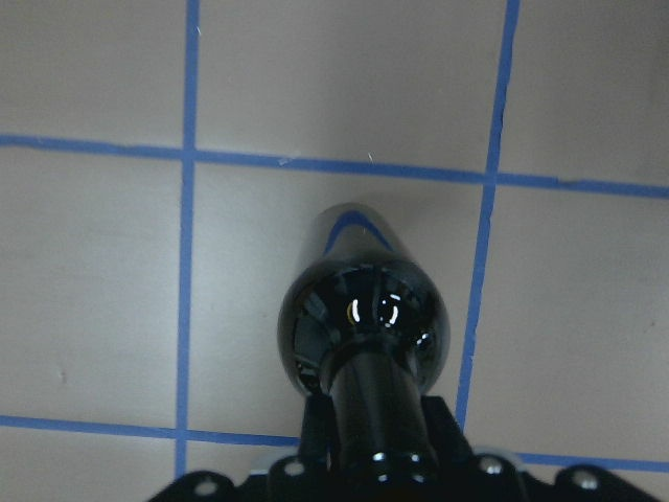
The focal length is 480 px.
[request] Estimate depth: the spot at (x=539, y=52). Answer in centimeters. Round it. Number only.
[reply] 37
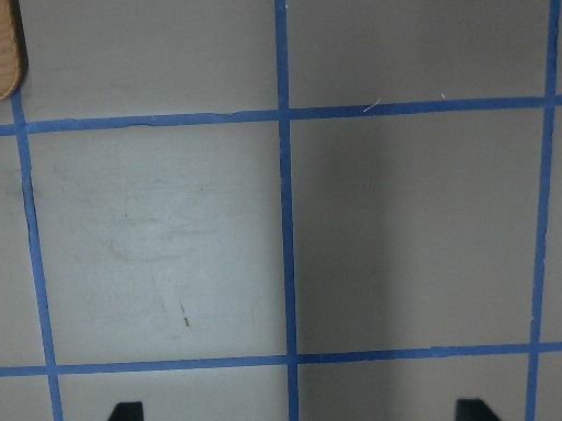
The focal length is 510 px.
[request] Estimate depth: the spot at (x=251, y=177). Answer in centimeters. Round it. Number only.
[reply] 47
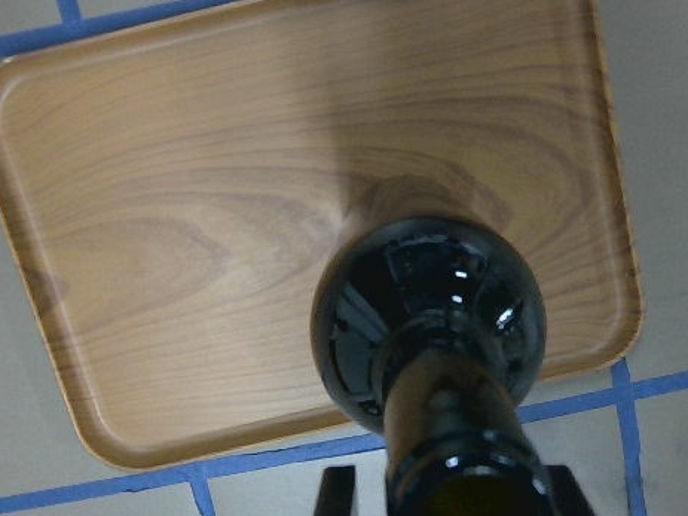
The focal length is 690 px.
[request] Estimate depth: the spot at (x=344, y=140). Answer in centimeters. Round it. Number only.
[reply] 35
